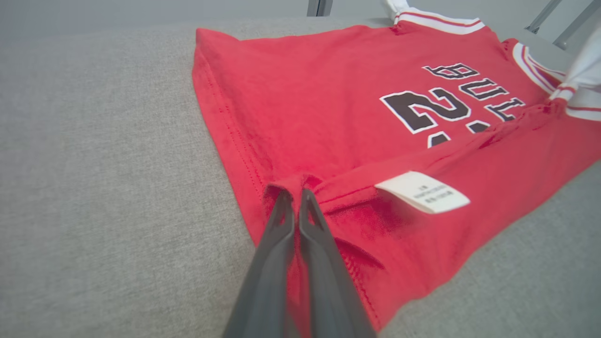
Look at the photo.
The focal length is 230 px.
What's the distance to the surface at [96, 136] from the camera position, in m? ~0.137 m
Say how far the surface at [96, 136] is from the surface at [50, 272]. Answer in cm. ~7.8 cm
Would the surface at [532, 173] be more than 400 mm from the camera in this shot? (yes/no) no
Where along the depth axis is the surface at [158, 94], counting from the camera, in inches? ~6.5 in
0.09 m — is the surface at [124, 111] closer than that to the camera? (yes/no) no
